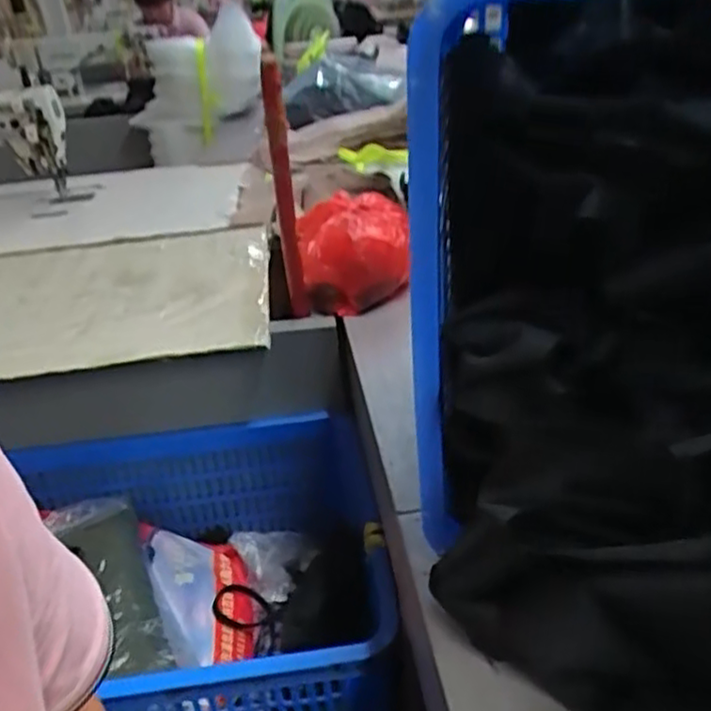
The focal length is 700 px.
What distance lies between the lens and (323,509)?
104.4 centimetres

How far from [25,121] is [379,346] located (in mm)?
960

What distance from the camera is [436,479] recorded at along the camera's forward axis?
20.59 inches

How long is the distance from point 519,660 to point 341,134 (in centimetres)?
121.6

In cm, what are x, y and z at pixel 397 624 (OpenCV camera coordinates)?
(4.0, 25.9, 67.6)

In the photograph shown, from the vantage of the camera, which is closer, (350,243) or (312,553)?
(350,243)

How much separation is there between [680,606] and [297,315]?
26.46 inches

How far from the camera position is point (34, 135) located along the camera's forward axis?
4.474ft

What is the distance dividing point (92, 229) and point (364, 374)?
832 millimetres

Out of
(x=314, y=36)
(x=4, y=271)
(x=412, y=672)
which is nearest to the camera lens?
(x=412, y=672)

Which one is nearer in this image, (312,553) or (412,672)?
(412,672)

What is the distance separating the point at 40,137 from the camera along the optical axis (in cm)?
136.7

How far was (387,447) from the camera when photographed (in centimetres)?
69.3

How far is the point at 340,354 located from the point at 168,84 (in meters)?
1.495

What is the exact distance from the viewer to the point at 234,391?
94.8 cm

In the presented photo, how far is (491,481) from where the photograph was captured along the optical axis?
368mm

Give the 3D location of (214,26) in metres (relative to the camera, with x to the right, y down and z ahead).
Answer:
(-0.417, -0.974, 2.079)

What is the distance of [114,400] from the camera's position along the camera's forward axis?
0.970m

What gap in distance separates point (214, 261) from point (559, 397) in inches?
30.61

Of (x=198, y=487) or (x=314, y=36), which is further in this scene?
(x=314, y=36)

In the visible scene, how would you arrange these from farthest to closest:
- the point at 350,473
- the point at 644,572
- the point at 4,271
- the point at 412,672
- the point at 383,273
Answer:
the point at 4,271, the point at 350,473, the point at 383,273, the point at 412,672, the point at 644,572

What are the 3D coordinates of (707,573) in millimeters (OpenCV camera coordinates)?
(172, 106, 342)

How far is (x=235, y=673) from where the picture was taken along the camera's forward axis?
64.7 centimetres
